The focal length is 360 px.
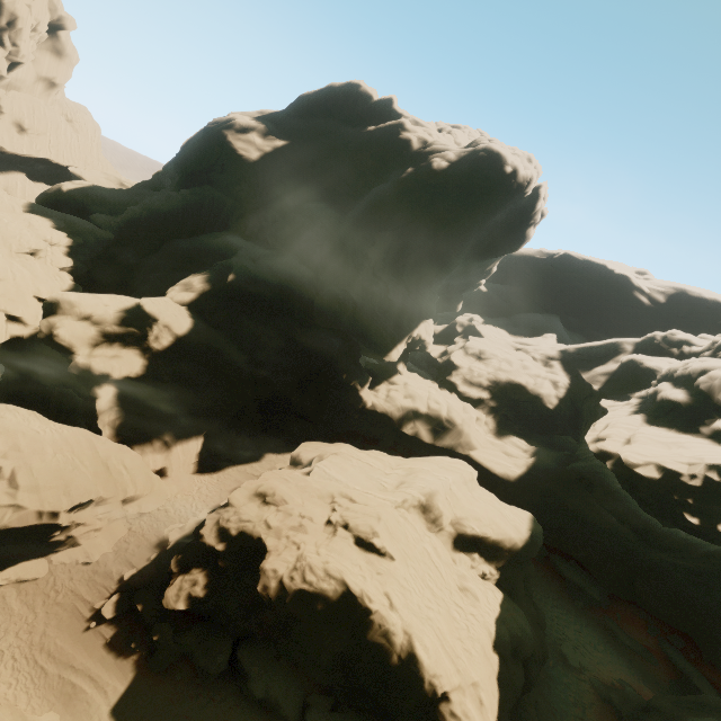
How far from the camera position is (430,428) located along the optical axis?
3838 centimetres

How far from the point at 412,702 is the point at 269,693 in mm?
6296

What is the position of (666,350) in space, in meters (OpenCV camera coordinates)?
(35.42, -1.11, 41.75)

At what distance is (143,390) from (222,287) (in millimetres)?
11155

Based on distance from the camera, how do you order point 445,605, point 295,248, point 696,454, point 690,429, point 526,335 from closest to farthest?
point 445,605
point 696,454
point 690,429
point 295,248
point 526,335

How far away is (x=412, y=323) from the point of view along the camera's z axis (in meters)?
39.8

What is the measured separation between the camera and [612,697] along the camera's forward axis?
21.9m

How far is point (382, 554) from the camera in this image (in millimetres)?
17625

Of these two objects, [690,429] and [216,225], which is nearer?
[690,429]

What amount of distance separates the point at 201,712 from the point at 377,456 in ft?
49.9

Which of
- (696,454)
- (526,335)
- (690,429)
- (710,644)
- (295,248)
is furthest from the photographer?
(526,335)

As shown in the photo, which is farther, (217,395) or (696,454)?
(217,395)

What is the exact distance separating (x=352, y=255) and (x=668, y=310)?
5643 cm

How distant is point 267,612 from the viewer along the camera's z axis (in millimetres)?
15820

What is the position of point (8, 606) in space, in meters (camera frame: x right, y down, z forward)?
(-16.71, 11.68, 17.11)

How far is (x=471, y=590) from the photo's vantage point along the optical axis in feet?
61.3

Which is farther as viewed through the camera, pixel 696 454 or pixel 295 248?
pixel 295 248

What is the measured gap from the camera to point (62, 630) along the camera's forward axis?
16672mm

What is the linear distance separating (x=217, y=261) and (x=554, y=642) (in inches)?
1613

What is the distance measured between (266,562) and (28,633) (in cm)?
1101

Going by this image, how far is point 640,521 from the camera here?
27656mm

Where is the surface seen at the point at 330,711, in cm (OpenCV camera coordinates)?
(-132, 1555, 1598)

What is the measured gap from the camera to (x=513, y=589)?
20.5 meters
